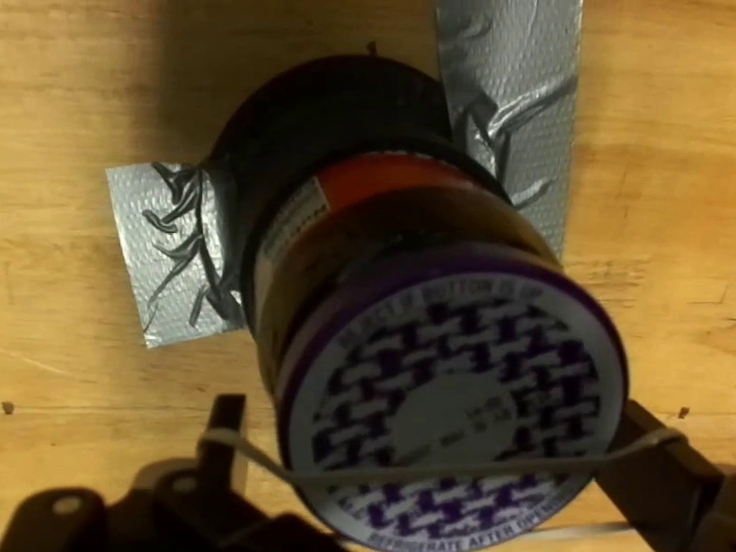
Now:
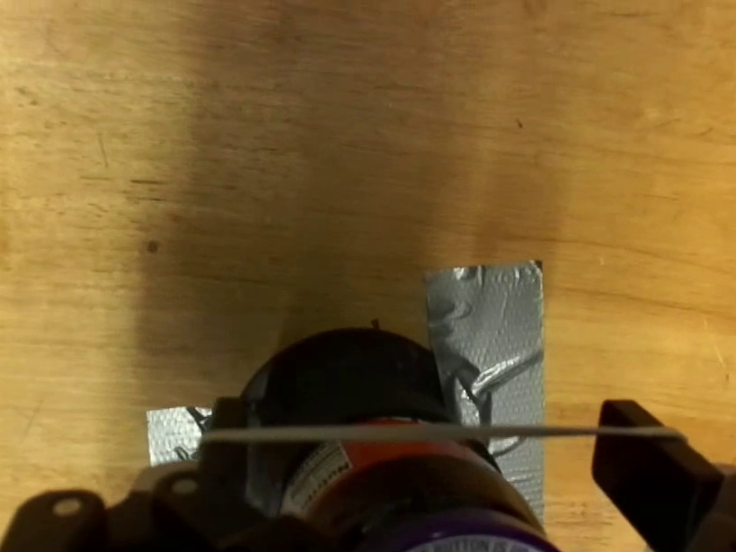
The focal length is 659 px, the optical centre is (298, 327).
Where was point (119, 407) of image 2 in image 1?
[74, 165]
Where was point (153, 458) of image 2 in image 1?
[120, 227]
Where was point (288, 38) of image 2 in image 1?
out of view
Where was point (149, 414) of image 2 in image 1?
[109, 172]
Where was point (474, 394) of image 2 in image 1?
[490, 135]
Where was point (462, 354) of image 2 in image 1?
[477, 85]
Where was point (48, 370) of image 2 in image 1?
out of view
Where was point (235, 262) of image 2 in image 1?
out of view
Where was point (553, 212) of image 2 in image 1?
out of view
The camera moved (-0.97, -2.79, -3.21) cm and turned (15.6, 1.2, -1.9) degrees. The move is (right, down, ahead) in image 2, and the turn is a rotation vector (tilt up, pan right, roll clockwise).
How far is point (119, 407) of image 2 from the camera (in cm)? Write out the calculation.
Match in image 1: (74, 165)
Lens distortion: small
Without the rotation = (74, 165) rotated by (-15.6, -1.2, 1.9) degrees = (68, 340)
Parallax in y = 340 - 407 = -67 px
Pixels from centre = 340 - 327 = 13 px
Depth = (focal length * move down - pixels from centre * move ahead) / parallax = (659 * (-2.79) - 13 * (-3.21)) / (-67) = (-1838.61 - (-41.73)) / (-67) = -1796.88 / (-67) = 26.8 cm
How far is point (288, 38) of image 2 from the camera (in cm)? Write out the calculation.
Match in image 1: out of view, so can't triangulate
Depth by eye ~ 23.9 cm
